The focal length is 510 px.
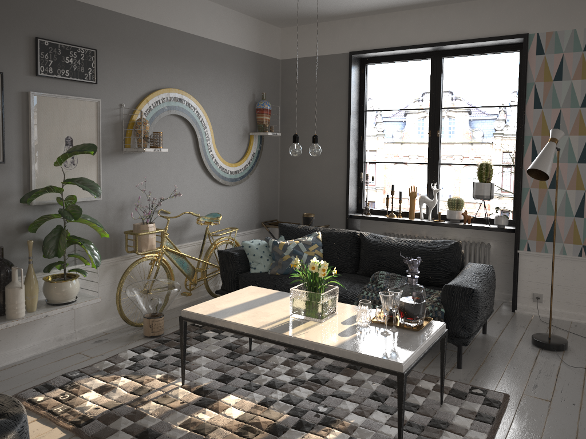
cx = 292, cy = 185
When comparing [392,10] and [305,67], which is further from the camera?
[305,67]

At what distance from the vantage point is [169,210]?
15.6ft

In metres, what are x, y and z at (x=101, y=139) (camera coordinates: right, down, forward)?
(-1.54, -0.37, 4.08)

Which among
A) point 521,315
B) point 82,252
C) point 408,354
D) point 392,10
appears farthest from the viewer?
point 392,10

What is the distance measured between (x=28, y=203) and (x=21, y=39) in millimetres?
1137

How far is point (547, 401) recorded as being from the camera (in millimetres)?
3091

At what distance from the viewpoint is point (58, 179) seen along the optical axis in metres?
3.76

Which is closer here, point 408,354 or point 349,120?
point 408,354

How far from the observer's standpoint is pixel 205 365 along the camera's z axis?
11.4 feet

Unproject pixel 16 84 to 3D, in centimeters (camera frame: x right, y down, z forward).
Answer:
(-190, -69, 348)

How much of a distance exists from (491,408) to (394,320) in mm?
813

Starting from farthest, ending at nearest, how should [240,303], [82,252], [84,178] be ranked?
[82,252]
[84,178]
[240,303]

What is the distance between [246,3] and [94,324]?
336 cm

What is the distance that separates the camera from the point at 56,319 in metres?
3.82

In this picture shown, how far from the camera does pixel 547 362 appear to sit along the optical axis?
368 centimetres

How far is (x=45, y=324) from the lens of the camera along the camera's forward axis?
12.3ft

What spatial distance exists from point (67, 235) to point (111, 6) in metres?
1.87

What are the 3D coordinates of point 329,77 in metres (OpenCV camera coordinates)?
(0.42, -1.24, 5.83)

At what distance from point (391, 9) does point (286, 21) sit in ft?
4.02

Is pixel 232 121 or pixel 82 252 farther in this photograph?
pixel 232 121

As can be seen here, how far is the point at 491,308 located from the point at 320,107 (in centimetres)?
296

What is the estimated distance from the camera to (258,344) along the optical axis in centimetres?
387

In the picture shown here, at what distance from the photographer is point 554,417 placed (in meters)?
2.90
